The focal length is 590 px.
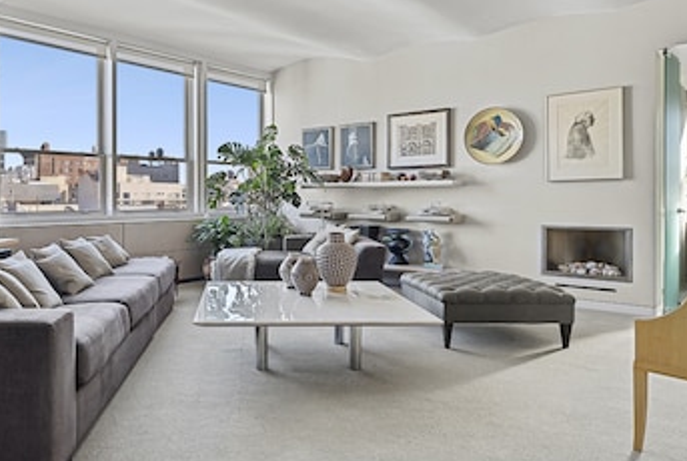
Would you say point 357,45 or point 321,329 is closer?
point 321,329

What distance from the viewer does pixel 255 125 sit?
7.83 m

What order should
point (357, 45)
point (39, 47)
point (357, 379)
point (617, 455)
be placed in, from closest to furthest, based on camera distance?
point (617, 455) → point (357, 379) → point (39, 47) → point (357, 45)

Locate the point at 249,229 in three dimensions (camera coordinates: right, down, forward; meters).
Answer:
(-1.11, -0.02, 6.70)

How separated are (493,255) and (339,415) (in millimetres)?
3942

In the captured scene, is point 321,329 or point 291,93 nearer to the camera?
point 321,329

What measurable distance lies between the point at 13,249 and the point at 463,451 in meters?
4.13

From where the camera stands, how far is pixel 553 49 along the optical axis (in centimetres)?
590

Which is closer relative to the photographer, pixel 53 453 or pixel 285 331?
pixel 53 453

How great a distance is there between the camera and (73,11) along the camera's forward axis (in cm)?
526

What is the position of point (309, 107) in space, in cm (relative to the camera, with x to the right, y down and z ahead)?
(-48, -160, 760)

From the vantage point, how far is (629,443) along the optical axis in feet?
8.72

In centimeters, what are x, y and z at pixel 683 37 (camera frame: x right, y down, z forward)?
(274, -161, 532)

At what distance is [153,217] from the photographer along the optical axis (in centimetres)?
643

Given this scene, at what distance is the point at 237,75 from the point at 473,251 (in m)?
3.61

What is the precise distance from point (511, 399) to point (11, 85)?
4.99 m

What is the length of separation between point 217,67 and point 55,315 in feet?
18.7

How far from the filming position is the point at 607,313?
18.3ft

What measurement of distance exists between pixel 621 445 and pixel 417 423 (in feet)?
2.60

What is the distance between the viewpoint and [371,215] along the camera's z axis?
7004 mm

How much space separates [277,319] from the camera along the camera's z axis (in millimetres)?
3040

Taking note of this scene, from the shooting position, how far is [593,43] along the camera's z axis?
225 inches

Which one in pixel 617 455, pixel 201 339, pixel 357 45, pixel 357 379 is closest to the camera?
pixel 617 455
